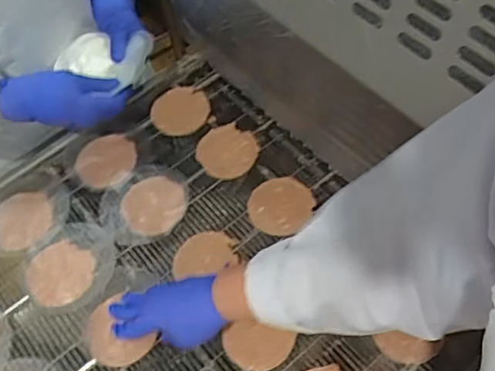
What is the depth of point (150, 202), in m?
0.716
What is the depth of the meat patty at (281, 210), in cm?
70.6
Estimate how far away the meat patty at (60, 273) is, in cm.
68.0
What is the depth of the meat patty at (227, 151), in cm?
74.8
